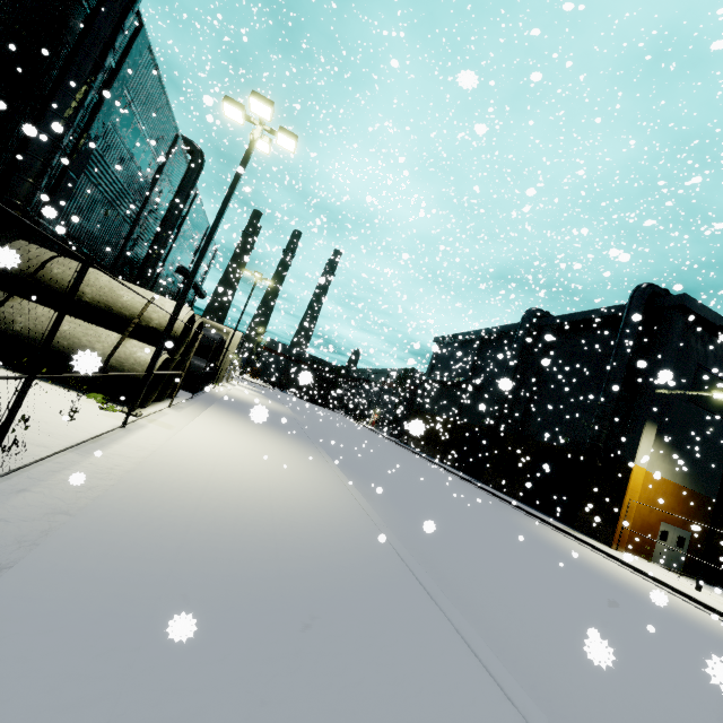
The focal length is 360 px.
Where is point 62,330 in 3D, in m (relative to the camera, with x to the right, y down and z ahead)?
(-8.84, -0.92, 10.70)

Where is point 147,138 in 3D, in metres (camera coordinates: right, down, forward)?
(-12.27, -12.79, 20.72)

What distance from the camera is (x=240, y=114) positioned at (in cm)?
1148

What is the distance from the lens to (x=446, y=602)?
5559mm

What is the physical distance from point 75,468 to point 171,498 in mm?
1696

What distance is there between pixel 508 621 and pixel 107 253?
2587cm

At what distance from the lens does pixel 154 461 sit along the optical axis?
6.97 m

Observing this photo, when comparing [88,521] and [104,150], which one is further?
[104,150]

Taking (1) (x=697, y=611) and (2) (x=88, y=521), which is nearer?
(2) (x=88, y=521)

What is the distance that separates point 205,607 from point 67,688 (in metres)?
1.29

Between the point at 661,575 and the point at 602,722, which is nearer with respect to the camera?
the point at 602,722

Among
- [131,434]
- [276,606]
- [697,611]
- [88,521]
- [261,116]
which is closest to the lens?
[276,606]

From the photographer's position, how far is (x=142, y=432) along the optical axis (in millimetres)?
9227

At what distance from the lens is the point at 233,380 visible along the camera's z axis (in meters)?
45.7

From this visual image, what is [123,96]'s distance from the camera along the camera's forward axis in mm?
17453

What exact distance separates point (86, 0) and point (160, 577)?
1966 cm

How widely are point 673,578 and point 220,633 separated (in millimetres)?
23690

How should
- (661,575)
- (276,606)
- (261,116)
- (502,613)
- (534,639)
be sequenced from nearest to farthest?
1. (276,606)
2. (534,639)
3. (502,613)
4. (261,116)
5. (661,575)

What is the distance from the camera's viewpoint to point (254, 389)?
43750mm

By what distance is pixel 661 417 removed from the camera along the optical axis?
73.4 feet

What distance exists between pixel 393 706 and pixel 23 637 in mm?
2958

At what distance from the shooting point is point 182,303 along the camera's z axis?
1095 centimetres

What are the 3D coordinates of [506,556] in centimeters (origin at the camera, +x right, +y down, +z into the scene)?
(445, 597, 1108)
